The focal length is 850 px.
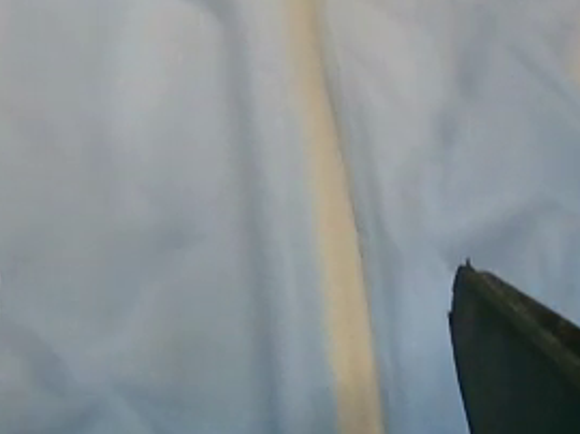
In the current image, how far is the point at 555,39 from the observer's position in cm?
45.2

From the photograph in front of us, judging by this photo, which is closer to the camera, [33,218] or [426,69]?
[33,218]

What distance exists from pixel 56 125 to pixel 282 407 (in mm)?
134

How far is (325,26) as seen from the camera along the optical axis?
1.225 feet

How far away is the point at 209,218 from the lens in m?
0.335

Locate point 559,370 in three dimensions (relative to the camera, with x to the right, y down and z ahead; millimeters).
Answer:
(30, 17, 97)

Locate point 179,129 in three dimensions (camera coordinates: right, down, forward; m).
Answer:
(-0.045, -0.035, 0.339)

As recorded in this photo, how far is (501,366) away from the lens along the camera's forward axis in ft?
0.390

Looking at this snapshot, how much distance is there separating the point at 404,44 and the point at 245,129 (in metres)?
0.087

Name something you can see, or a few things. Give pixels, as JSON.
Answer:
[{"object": "zipper", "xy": [329, 203]}]

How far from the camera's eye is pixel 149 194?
0.325 m

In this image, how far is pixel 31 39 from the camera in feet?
1.018

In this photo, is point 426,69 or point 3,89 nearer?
point 3,89

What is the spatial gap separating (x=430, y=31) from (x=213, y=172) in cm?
12.8

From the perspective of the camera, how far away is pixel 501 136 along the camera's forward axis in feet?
1.242

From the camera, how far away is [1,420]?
0.258 meters

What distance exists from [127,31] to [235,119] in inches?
2.22
